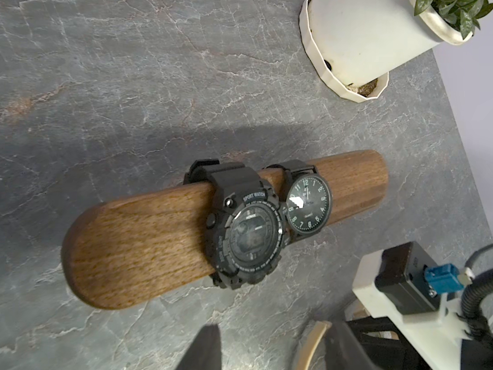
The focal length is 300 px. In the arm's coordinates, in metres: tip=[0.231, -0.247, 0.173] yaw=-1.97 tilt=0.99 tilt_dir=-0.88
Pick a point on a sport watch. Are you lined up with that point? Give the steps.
Sport watch: at (244, 242)
Going straight down, the gripper lands at: (139, 315)
Error right in the image ≈ 0.026 m
Error up in the image ≈ 0.038 m
Image right, in the arm's axes = (cos(yaw), sin(yaw)) = (cos(-1.97), sin(-1.97)) = (-0.389, -0.921)
Image up, in the arm's axes = (-sin(yaw), cos(yaw)) = (0.921, -0.389)
Move = error right × image right + error up × image up = 0.026 × (-0.389, -0.921) + 0.038 × (0.921, -0.389) = (0.025, -0.039) m
New position = tip + move = (0.231, -0.247) + (0.025, -0.039) = (0.256, -0.286) m
Distance to move = √(0.025² + (-0.039)²) = 0.046 m
Lined up (within 0.02 m)? 0.046 ≥ 0.02, so no
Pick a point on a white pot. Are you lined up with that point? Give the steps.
White pot: at (367, 33)
Going straight down, the gripper lands at: (139, 315)
Error right in the image ≈ 0.182 m
Error up in the image ≈ 0.267 m
Image right, in the arm's axes = (cos(yaw), sin(yaw)) = (cos(-1.97), sin(-1.97)) = (-0.389, -0.921)
Image up, in the arm's axes = (-sin(yaw), cos(yaw)) = (0.921, -0.389)
Move = error right × image right + error up × image up = 0.182 × (-0.389, -0.921) + 0.267 × (0.921, -0.389) = (0.175, -0.271) m
New position = tip + move = (0.231, -0.247) + (0.175, -0.271) = (0.406, -0.518) m
Distance to move = √(0.175² + (-0.271)²) = 0.323 m
Lined up (within 0.02 m)? 0.323 ≥ 0.02, so no
